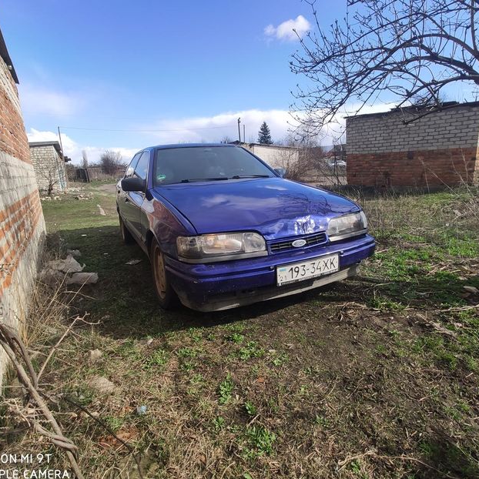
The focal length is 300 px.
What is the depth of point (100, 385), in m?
1.860
